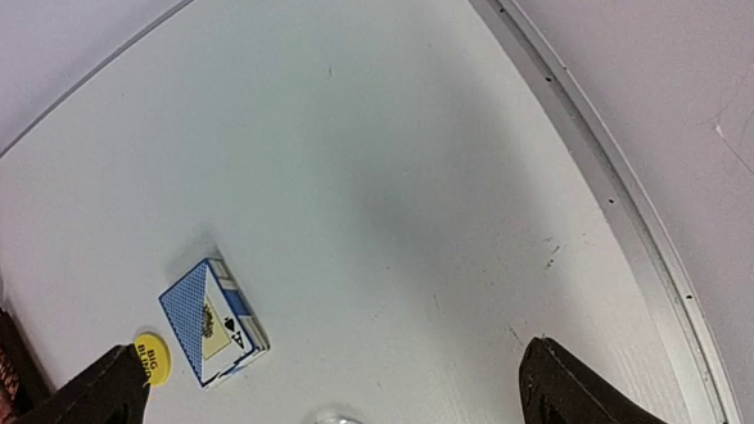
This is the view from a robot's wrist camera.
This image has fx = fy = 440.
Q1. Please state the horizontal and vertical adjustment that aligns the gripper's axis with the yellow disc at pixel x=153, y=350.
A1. The in-plane displacement from the gripper axis to the yellow disc at pixel x=153, y=350 amounts to 16.3 cm left and 23.3 cm down.

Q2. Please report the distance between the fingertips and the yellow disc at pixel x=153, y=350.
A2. The gap between the jaw tips and the yellow disc at pixel x=153, y=350 is about 33.5 cm.

